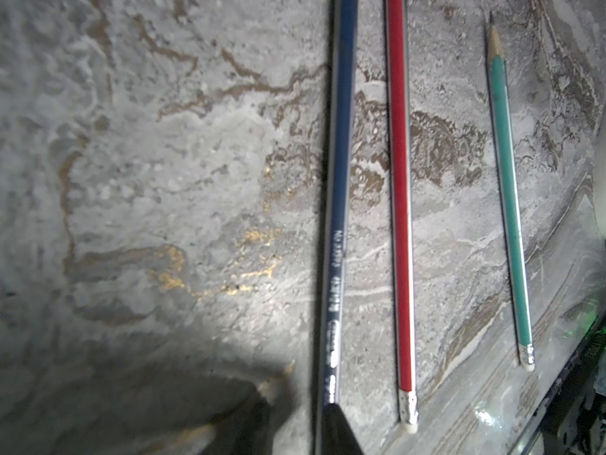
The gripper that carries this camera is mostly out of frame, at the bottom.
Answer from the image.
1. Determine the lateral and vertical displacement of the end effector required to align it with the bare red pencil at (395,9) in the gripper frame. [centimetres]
3.3 right, 11.0 up
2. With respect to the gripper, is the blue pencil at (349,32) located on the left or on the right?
right
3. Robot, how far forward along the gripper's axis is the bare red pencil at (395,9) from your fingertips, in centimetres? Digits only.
6.8
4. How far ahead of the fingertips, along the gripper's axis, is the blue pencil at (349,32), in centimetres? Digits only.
5.3
